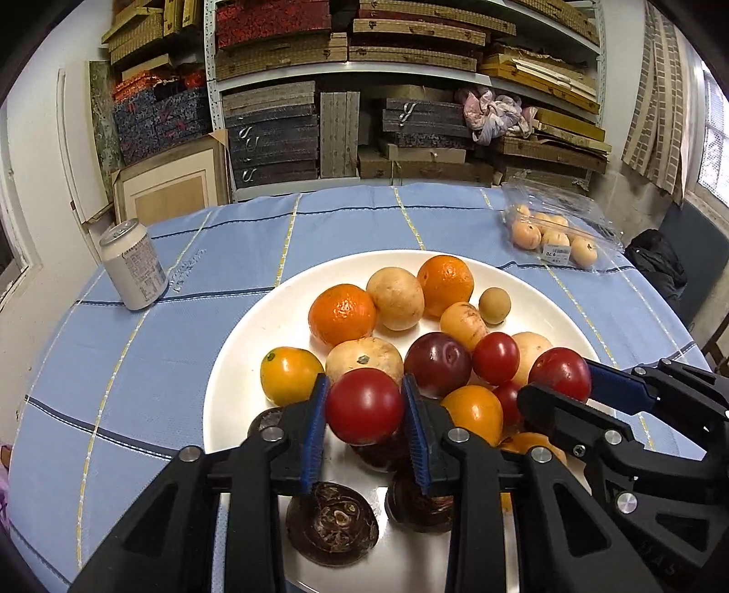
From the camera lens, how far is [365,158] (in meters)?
1.110

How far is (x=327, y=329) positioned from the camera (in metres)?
0.172

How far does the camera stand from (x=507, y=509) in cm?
9.5

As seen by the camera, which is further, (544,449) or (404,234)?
(404,234)

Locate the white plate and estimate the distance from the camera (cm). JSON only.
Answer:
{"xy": [254, 346], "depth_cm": 17.5}

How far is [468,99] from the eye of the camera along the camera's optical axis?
0.902 m

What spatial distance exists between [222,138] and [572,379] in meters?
1.249

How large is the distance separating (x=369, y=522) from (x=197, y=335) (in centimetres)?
20.4

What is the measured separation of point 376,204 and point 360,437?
369mm

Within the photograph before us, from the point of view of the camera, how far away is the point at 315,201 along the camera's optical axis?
1.339ft

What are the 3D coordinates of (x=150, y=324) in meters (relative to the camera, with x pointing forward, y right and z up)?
(0.227, -0.223, -0.014)

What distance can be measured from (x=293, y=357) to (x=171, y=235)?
38.5 cm

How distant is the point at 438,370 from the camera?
0.486ft

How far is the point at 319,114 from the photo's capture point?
3.109 ft

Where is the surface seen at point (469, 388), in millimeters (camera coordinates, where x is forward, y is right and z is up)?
(134, 53, -40)

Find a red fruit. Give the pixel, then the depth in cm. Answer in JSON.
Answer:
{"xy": [364, 406], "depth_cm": 9.6}

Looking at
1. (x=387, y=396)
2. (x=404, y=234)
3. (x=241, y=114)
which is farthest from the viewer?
(x=241, y=114)

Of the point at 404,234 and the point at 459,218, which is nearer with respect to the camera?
the point at 404,234

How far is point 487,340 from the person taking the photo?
5.86 inches
